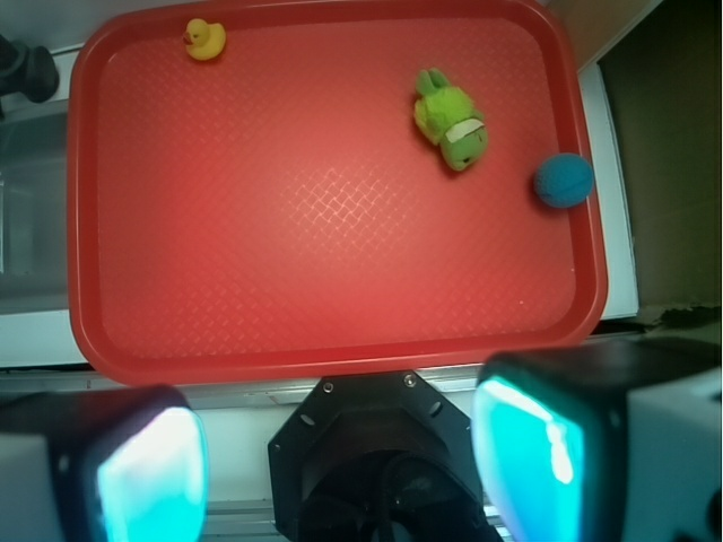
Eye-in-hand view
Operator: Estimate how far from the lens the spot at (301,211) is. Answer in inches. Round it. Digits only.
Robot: 12
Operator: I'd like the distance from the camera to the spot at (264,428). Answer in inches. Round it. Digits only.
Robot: 12
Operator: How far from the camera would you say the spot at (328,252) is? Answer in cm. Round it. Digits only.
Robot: 29
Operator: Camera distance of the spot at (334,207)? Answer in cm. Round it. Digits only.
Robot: 29
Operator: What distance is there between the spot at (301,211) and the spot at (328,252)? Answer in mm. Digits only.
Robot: 39
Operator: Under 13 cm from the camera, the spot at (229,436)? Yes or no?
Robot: No
